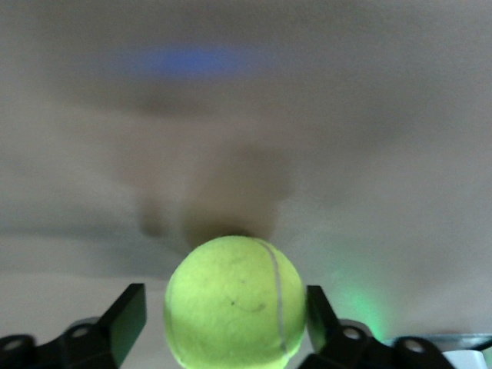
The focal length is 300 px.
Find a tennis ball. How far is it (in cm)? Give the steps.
Position in the image: (234, 300)
Edge pixels: (164, 302), (304, 302)
Size in the image = 304 - 164 = 140 px
Physical size ~ 6.0 cm
Depth = focal length * physical size / size in the image = 300 * 6.0 / 140 = 12.9 cm
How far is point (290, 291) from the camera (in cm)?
12.4
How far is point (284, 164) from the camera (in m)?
0.12
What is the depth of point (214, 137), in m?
0.11
